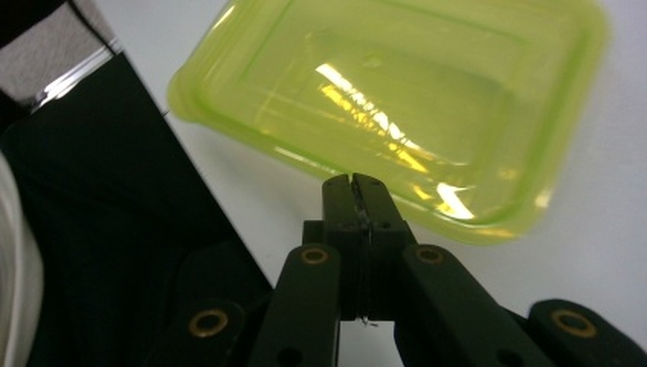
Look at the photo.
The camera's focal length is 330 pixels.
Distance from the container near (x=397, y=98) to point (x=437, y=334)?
Approximately 0.146 metres.
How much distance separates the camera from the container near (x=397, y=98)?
Approximately 0.180 metres.
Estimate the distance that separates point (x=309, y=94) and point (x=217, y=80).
Approximately 0.060 metres.
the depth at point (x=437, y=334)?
Approximately 0.055 metres.
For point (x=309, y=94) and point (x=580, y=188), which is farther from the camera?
Point (x=309, y=94).
